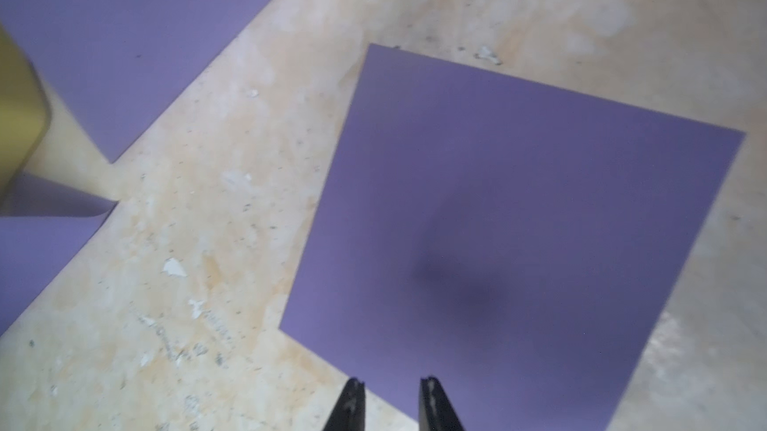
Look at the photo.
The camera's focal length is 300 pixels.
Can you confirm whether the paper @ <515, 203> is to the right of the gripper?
yes
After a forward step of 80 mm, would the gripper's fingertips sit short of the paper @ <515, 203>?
no
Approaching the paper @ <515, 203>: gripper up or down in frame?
up
